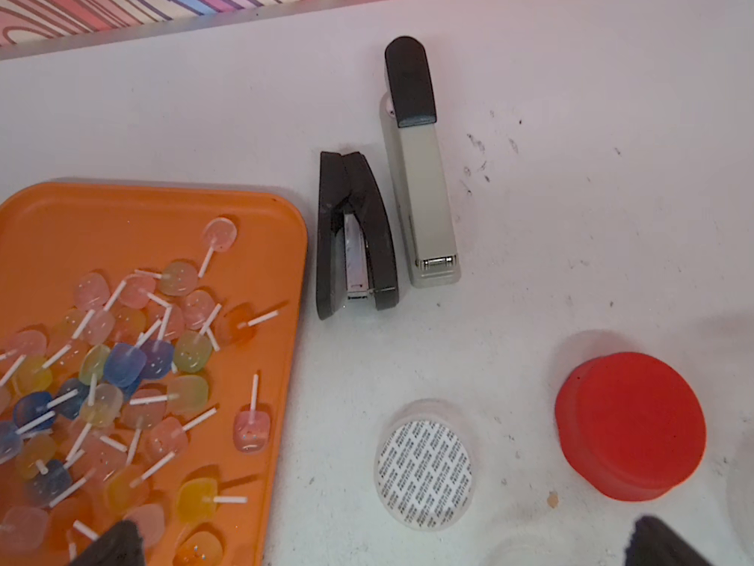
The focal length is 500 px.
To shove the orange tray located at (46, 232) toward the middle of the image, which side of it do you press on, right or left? Left.
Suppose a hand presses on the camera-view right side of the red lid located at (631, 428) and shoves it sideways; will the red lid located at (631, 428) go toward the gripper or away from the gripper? Toward the gripper.
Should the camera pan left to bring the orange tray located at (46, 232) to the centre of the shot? Yes.
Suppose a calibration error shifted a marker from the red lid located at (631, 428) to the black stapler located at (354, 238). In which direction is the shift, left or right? Left.
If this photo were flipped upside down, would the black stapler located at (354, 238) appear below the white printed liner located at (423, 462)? Yes.
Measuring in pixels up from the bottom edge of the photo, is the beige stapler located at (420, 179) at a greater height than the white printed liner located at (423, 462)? Yes.
